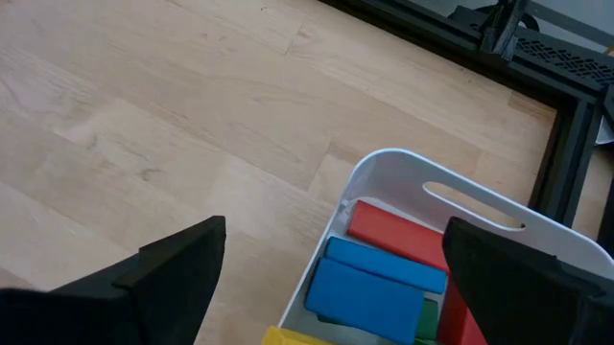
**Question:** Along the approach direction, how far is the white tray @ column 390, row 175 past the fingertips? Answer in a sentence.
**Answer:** Measured along the approach axis, the fingertips are short of the white tray @ column 390, row 175 by 2.8 in.

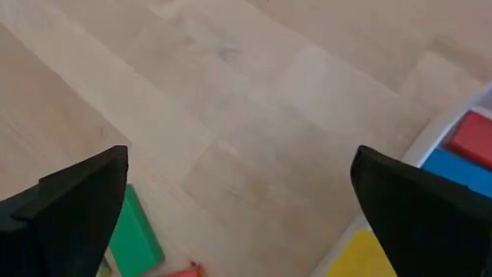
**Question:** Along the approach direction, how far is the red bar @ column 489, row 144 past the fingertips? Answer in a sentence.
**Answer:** Measured along the approach axis, the fingertips are short of the red bar @ column 489, row 144 by 2.2 in.

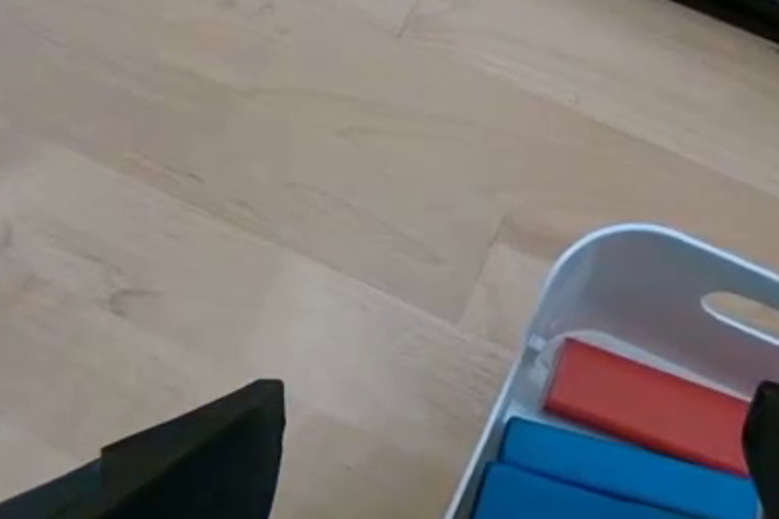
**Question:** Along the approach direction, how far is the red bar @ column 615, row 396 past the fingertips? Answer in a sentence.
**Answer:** Measured along the approach axis, the fingertips are short of the red bar @ column 615, row 396 by 3.4 in.

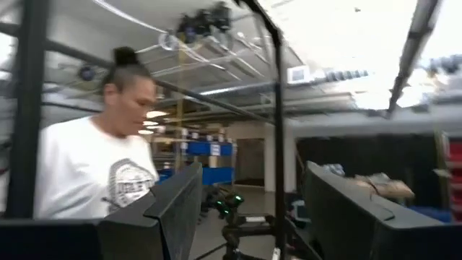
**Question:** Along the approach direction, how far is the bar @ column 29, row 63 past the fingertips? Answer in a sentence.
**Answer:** Measured along the approach axis, the fingertips are short of the bar @ column 29, row 63 by 7.6 in.

